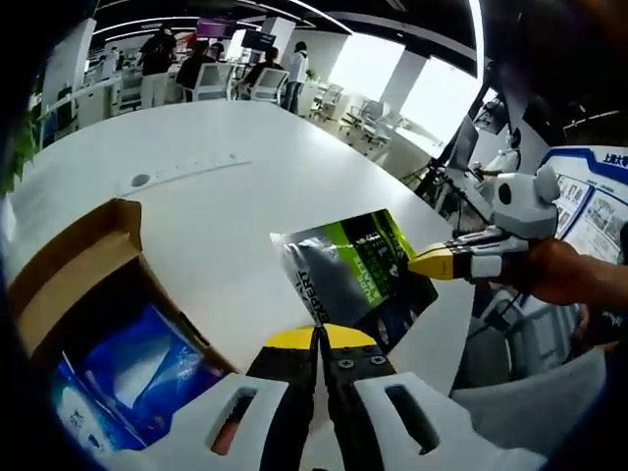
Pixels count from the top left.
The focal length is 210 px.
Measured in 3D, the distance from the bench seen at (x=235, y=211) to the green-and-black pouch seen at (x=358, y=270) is 23.0 cm.
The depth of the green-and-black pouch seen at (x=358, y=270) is 16.2 cm.
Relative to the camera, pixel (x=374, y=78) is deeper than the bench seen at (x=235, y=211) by 353.0 cm.
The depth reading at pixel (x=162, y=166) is 31.4 cm.
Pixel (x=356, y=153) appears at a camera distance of 71.9 cm.
